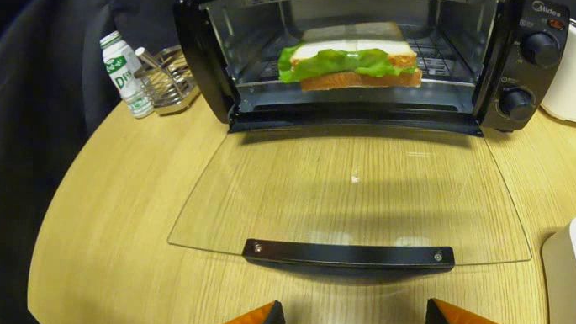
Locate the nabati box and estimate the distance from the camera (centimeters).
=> I don't see the nabati box anywhere in the frame.
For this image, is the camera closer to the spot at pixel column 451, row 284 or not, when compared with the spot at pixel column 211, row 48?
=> yes
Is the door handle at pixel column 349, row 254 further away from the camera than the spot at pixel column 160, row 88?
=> no
